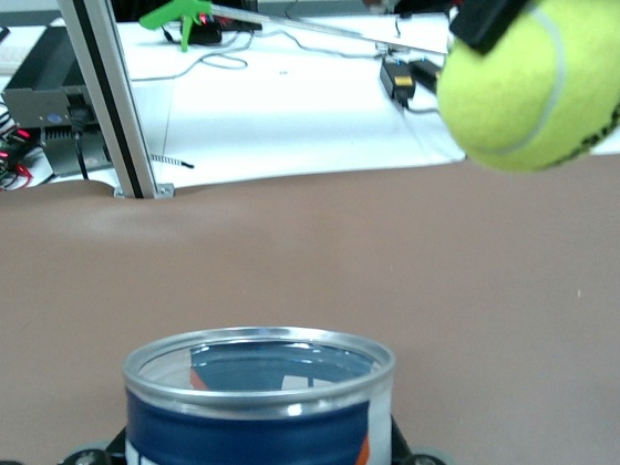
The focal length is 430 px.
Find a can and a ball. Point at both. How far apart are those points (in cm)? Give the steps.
Can: pixel (260, 425), depth ≈ 9.9 cm
Ball: pixel (528, 105), depth ≈ 13.6 cm
Difference across the image ≈ 12.1 cm
Depth difference = 13.6 - 9.9 = 3.7 cm
Straight-line distance = sqrt(difference across the image^2 + depth difference^2) = sqrt(12.1^2 + 3.7^2) = 12.7 cm
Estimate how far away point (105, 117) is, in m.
0.479
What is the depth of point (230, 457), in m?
0.097
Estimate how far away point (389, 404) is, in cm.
13.2
